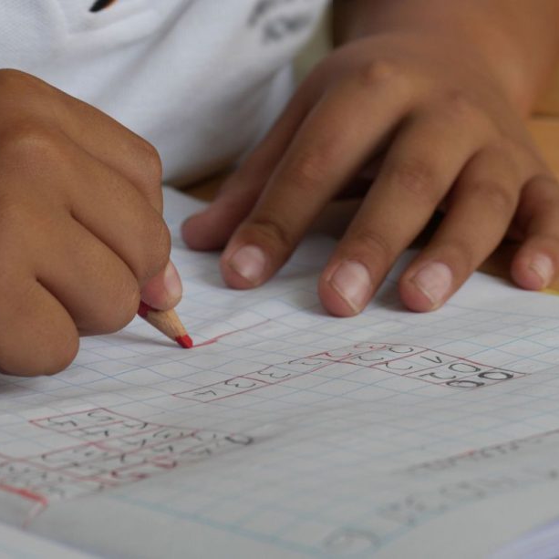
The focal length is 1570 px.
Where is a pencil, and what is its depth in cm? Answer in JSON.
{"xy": [166, 324], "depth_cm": 40.5}
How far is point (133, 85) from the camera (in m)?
0.531
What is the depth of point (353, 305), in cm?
42.6
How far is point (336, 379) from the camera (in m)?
0.378
